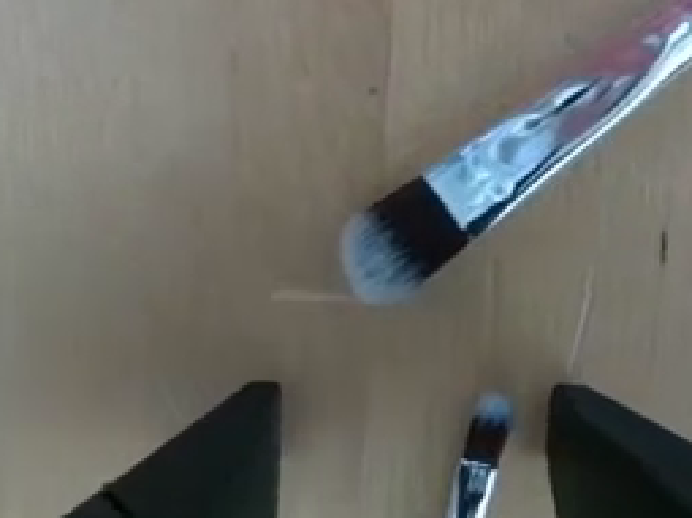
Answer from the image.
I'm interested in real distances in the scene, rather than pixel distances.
Question: I'd like to know the distance between pixel (x=14, y=261) and pixel (x=104, y=44). Tell me briefly.
Answer: That's roughly 2.7 cm.

Question: How far is pixel (x=139, y=61) from where the picture was taken? Tell me briefly.
Answer: Depth: 9.5 cm.

Question: Is the gap between the camera and pixel (x=601, y=207) smaller than 6 cm?
Answer: no

